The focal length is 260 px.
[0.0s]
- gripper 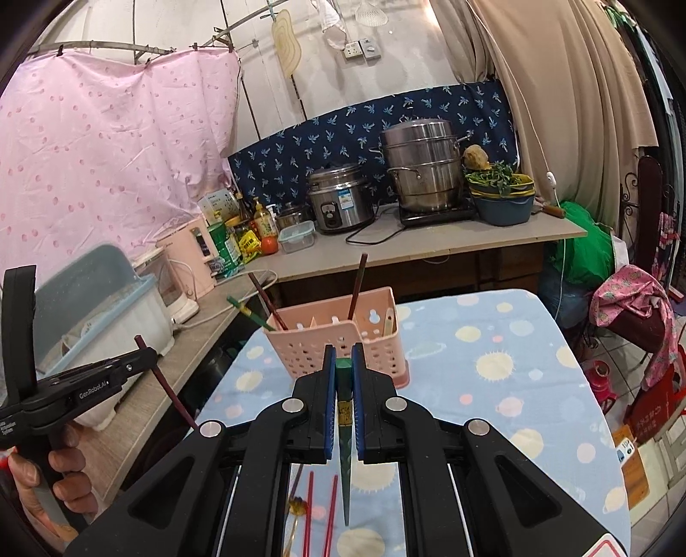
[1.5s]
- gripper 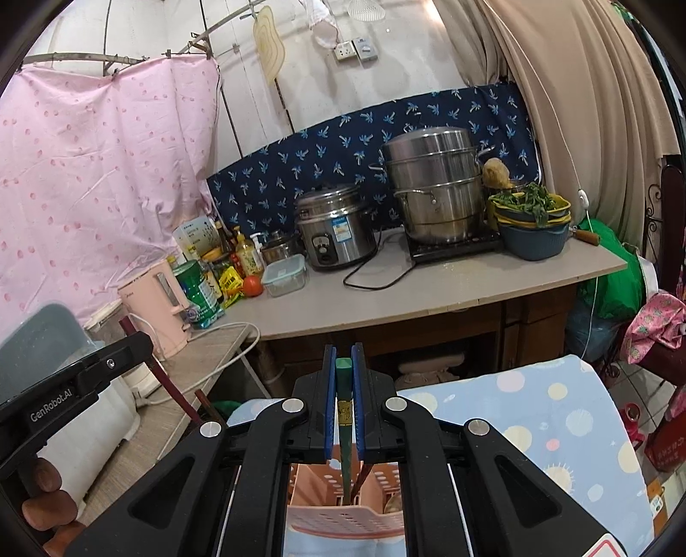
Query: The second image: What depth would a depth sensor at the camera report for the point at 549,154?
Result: Around 67.8 cm.
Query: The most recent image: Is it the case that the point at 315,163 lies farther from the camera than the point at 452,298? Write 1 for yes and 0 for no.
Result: 1
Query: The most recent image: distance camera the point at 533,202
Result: 48.5 cm from the camera.
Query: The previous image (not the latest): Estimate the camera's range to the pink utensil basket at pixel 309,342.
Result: 35.3 cm, roughly.
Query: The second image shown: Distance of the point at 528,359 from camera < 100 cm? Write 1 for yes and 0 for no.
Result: 1
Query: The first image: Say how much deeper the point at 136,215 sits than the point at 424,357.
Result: Depth difference is 27.2 cm.
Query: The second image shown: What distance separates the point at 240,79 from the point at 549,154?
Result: 139.2 cm
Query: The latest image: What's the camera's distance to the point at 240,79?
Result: 91.4 cm, roughly.
